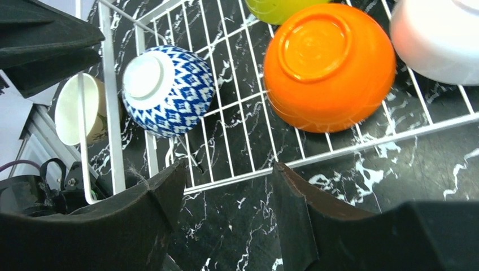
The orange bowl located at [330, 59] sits 7.0 inches from the camera.
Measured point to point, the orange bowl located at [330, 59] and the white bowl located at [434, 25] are 2.7 inches apart.
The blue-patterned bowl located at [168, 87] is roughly 4.0 inches across.
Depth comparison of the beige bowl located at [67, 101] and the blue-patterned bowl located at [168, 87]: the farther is the beige bowl.
